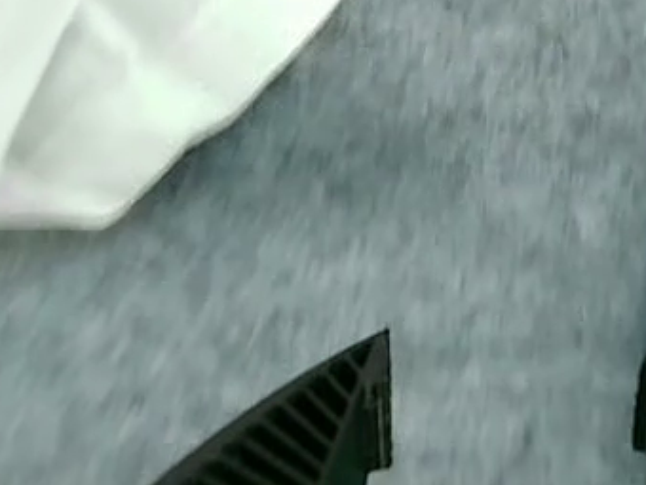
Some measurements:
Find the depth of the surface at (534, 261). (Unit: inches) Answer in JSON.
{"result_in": 6.1}
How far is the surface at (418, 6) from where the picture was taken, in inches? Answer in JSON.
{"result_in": 5.9}
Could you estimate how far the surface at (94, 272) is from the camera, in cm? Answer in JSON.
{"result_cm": 15.9}
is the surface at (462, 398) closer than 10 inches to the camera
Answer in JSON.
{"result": true}
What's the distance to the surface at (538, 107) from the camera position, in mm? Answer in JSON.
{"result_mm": 151}
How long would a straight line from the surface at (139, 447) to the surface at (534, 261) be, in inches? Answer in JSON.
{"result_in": 3.1}
